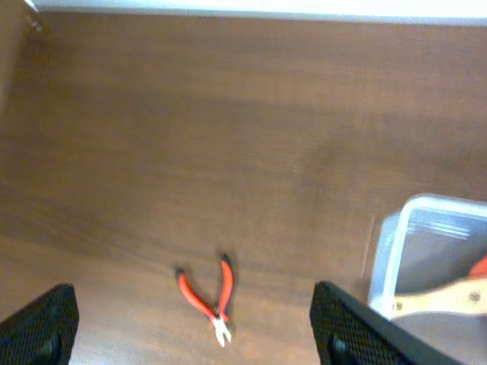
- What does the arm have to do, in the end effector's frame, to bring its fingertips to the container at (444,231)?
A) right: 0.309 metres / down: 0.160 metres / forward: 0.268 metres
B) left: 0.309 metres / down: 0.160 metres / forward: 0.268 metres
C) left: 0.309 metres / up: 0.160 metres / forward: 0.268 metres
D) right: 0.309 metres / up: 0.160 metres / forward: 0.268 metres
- A) right: 0.309 metres / down: 0.160 metres / forward: 0.268 metres
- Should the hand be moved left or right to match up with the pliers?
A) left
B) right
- B) right
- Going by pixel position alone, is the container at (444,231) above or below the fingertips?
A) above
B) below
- A) above
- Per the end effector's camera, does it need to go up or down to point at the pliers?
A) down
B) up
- A) down
